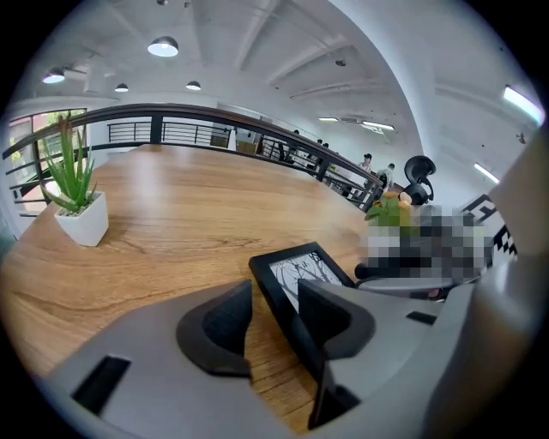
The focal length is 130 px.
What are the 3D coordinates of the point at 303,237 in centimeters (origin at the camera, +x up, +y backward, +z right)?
(-3.5, -22.0, 4.9)

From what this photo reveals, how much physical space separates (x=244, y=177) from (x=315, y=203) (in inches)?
9.09

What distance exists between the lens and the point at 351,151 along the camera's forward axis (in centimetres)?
461.5

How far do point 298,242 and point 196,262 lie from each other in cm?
14.8

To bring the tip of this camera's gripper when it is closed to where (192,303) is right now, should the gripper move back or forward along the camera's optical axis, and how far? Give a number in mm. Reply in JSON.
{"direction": "back", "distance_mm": 55}

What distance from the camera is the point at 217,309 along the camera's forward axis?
5.6cm

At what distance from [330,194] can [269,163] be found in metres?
0.387

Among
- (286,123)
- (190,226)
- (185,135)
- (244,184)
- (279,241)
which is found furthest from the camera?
(286,123)

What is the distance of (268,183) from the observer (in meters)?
0.404

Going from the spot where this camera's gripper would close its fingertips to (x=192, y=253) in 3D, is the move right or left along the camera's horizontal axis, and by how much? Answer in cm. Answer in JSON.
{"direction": "left", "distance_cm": 9.9}

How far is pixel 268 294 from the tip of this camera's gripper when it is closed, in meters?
0.027

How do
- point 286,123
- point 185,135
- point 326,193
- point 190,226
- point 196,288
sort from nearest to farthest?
point 196,288 → point 190,226 → point 326,193 → point 185,135 → point 286,123

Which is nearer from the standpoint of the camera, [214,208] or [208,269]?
[208,269]

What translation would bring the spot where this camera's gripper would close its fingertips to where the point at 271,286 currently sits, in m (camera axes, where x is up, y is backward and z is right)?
(-0.017, -0.012, -0.011)

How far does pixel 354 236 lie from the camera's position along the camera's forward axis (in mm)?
293

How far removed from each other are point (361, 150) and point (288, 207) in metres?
5.932

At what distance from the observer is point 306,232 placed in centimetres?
23.5

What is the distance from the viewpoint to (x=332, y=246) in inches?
8.85

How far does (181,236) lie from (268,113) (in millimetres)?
6387

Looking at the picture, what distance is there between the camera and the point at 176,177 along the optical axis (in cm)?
25.1

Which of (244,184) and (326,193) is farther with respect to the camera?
(326,193)

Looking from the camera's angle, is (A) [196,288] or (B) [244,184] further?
(B) [244,184]

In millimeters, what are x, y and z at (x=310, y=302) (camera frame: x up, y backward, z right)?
(-59, -79, 24)

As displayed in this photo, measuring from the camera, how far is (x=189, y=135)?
13.325ft

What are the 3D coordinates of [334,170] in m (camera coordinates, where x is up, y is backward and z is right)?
(1.044, -2.602, 1.320)

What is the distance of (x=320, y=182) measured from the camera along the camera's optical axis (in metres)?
0.744

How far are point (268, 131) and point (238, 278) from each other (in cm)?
85.5
